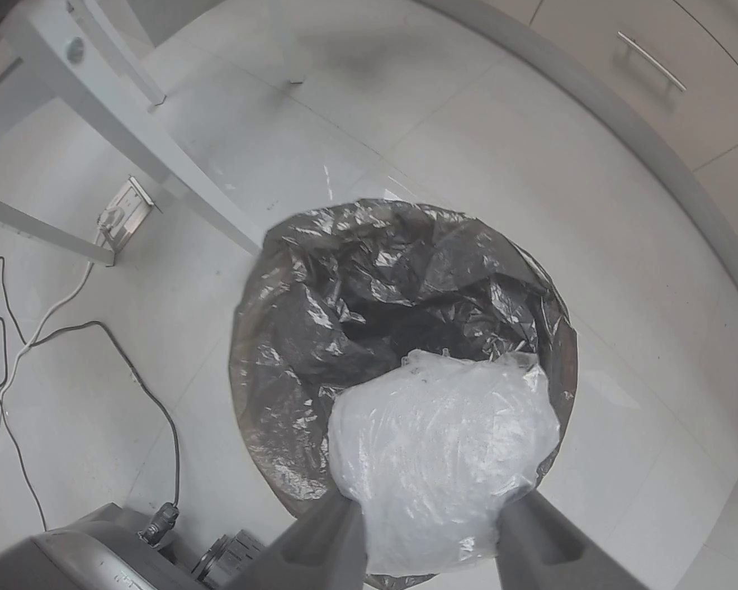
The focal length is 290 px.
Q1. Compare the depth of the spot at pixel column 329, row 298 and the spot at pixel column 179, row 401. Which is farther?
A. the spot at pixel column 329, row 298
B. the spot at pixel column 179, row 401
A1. B. the spot at pixel column 179, row 401

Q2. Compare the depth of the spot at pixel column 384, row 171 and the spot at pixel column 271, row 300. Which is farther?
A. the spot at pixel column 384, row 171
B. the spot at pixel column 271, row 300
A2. A. the spot at pixel column 384, row 171

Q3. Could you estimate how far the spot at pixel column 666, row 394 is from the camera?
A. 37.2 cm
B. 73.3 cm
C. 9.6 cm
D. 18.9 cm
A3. A. 37.2 cm

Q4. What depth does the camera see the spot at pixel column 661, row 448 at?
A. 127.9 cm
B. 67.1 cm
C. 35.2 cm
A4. C. 35.2 cm

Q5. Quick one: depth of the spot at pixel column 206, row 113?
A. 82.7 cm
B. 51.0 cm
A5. B. 51.0 cm

